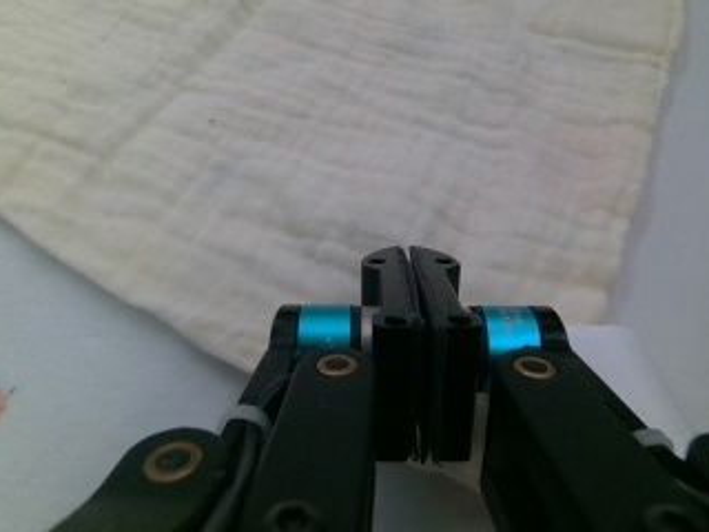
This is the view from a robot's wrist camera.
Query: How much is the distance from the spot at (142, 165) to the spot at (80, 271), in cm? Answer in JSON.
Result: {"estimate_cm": 3.6}
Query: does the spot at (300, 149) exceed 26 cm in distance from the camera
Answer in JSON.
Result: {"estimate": false}
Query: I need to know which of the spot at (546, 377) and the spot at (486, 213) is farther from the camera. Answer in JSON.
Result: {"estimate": "spot at (486, 213)"}
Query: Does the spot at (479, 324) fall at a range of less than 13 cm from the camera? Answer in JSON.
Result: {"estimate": true}
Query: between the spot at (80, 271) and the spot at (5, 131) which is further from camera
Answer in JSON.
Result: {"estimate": "spot at (5, 131)"}
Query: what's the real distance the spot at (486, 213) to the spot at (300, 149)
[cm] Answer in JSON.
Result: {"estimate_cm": 5.7}
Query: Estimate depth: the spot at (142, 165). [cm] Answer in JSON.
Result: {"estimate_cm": 13.9}
